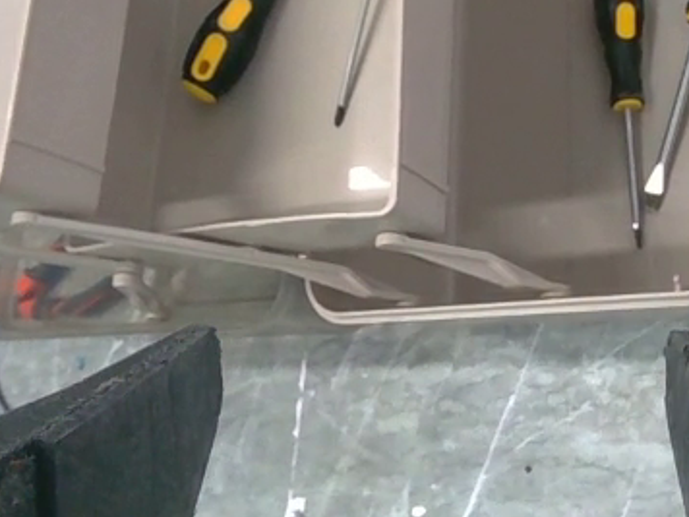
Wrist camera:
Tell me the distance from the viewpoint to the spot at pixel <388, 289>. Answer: 37.3 cm
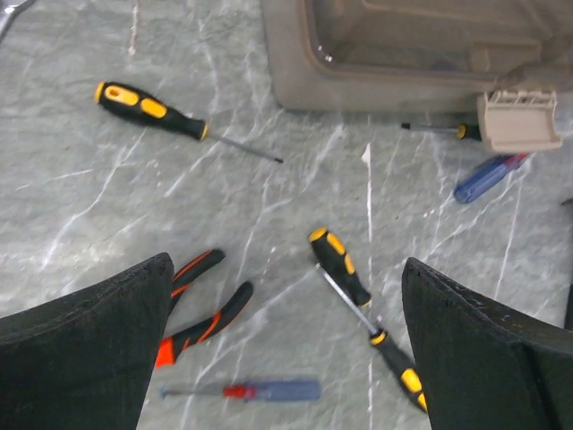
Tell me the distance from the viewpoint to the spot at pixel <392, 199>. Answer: 39.6 cm
